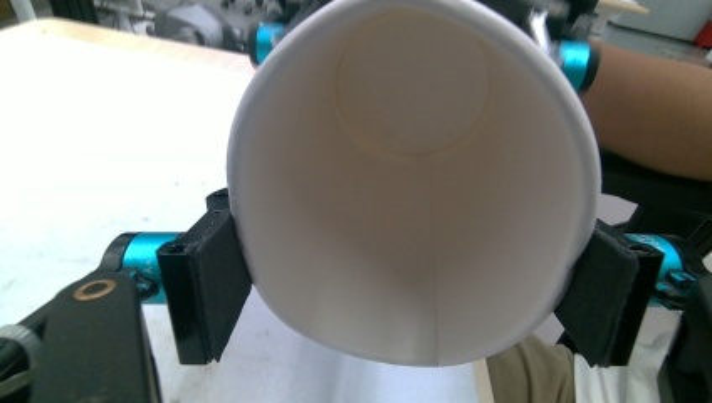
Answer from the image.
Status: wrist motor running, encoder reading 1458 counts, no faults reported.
Say how much deeper pixel (182, 32) sits than pixel (185, 198). No need to be exact. Approx. 55 in
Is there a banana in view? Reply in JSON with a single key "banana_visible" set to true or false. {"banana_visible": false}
What's the camera's distance to pixel (477, 115)? No need to be exact. Approx. 5 in
Going by depth from the camera, is the cup located at (410, 193) the nearer one relative to pixel (73, 210)? Write 1 for yes and 0 for no. 1
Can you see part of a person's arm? Yes, on the right.
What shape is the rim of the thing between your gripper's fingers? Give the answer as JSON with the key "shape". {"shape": "round"}
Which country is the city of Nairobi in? Nairobi is in Kenya.
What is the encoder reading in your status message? 1458 counts
What's the distance to pixel (568, 232) from the camera position? No need to be exact. Approx. 3 in
